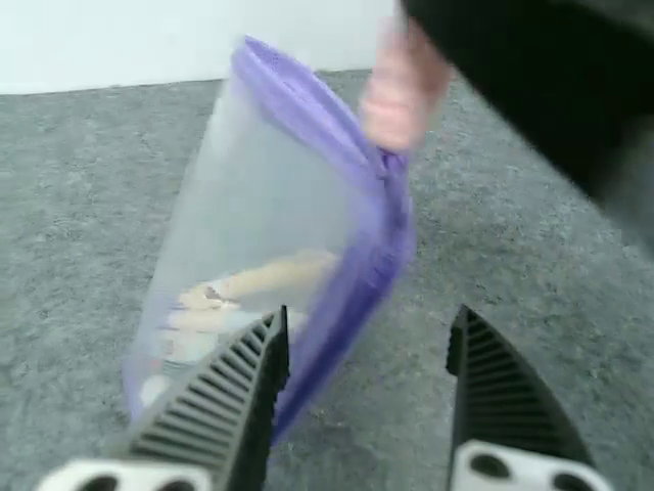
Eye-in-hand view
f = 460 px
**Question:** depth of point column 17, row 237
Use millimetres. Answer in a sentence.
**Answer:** The z-distance from the camera to point column 17, row 237 is 344 mm.

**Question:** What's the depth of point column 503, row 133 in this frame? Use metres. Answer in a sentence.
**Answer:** The camera sees point column 503, row 133 at a depth of 0.495 m.

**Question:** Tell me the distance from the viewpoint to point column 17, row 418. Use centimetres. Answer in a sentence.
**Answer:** From where the picture was taken, point column 17, row 418 is about 27.5 cm away.

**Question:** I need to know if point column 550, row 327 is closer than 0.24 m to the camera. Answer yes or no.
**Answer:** No

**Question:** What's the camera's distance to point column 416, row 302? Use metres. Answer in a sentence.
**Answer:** Point column 416, row 302 appears at a camera distance of 0.360 m.

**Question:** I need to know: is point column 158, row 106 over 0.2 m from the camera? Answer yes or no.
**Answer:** Yes

